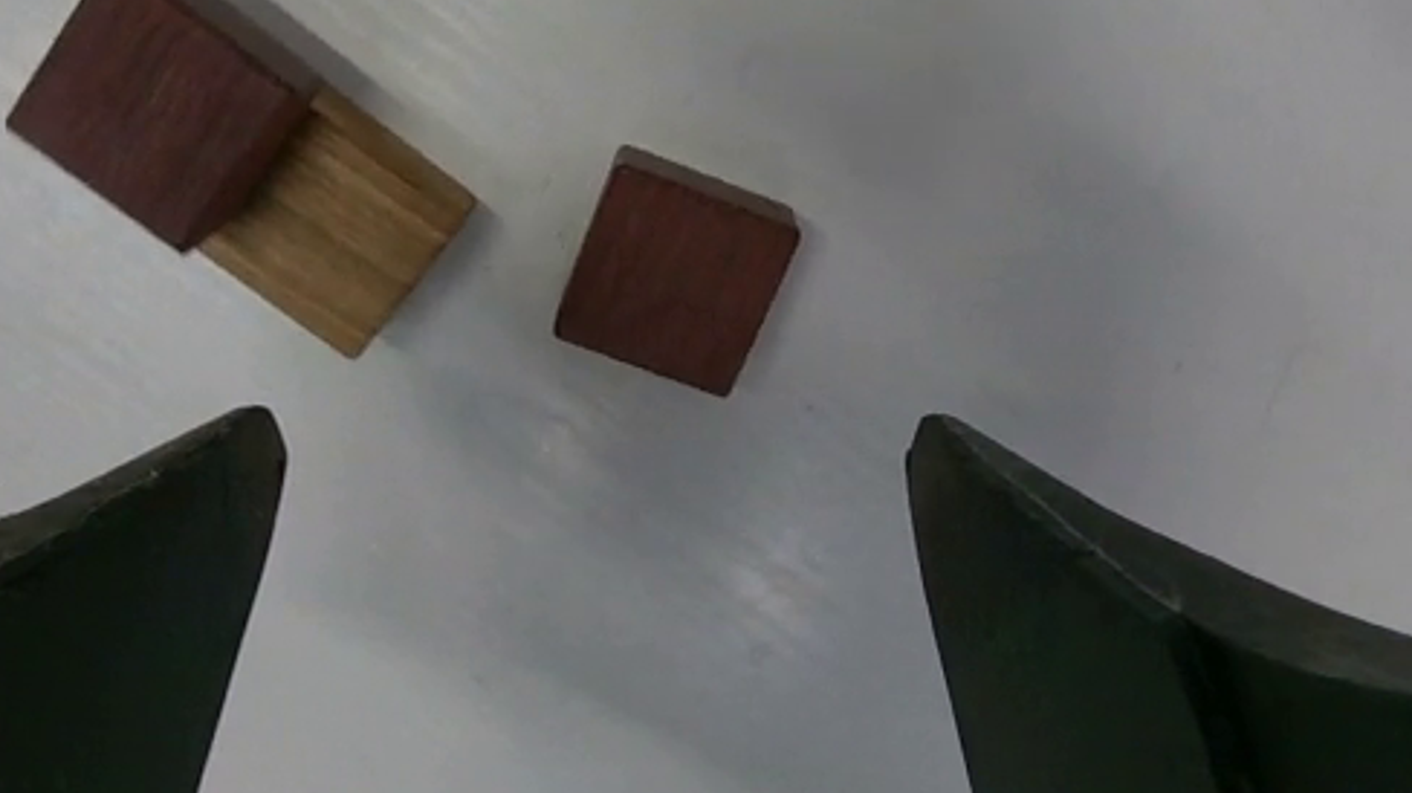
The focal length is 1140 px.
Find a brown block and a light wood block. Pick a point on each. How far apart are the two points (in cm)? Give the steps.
Brown block: pixel (687, 256), depth ≈ 17.1 cm
Light wood block: pixel (354, 215), depth ≈ 17.0 cm
Offset in the image plane ≈ 5.0 cm
Depth offset = 17.1 - 17.0 = 0.1 cm
Distance = sqrt(offset in the image plane^2 + depth offset^2) = sqrt(5.0^2 + 0.1^2) = 5.0 cm
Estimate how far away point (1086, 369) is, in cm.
19.1
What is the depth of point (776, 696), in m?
0.215
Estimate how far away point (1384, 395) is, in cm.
19.1
